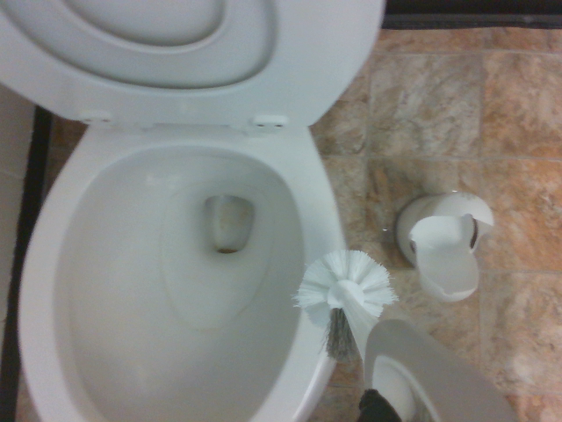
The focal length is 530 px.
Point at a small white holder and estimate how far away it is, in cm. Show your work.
Pixel: (442, 228)
Endpoints: (397, 232), (472, 251)
Size in pixels = sqrt((472 - 397)^2 + (251 - 232)^2) = 77 px
Physical size ≈ 13.9 cm
Distance = focal length * physical size / size in pixels = 530 * 13.9 / 77 = 95.7 cm
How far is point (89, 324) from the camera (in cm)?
61.7
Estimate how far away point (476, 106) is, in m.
0.997
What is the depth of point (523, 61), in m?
1.003
